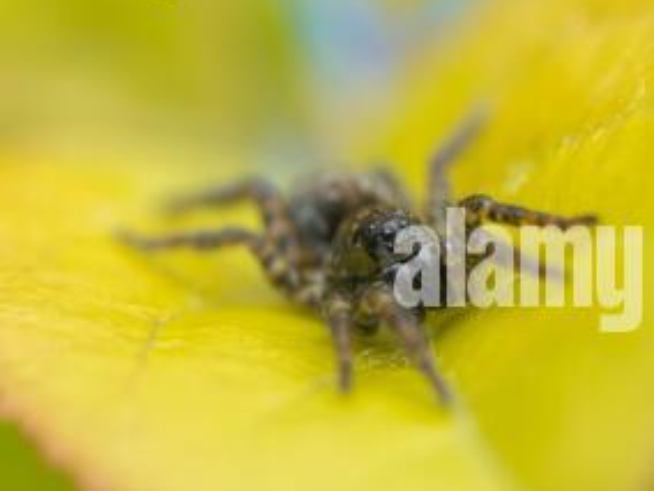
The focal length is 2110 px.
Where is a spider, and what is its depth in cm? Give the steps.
Location: (351, 243)
Edges: (120, 233), (590, 224)
Size in pixels = sqrt((590 - 120)^2 + (233 - 224)^2) = 470 px
Actual size ≈ 1.3 cm
Depth = focal length * actual size / size in pixels = 2110 * 1.3 / 470 = 5.8 cm
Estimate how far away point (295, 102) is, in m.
0.070
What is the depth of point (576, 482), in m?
0.041
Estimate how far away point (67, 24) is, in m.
0.066
